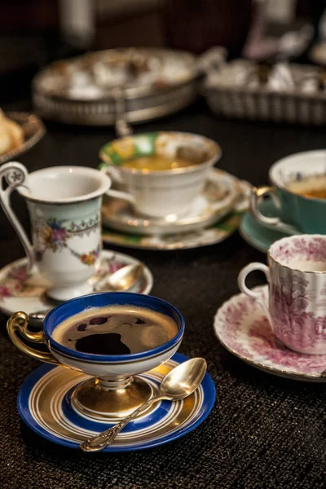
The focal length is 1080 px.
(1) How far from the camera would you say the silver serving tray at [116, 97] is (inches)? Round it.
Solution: 56 inches.
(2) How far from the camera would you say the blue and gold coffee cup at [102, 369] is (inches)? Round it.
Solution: 29 inches.
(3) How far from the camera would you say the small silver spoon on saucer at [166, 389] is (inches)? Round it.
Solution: 30 inches.
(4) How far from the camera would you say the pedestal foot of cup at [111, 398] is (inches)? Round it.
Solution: 30 inches.
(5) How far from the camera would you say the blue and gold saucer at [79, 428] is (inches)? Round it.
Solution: 29 inches.
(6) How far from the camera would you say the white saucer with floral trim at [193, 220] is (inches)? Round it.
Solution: 43 inches.
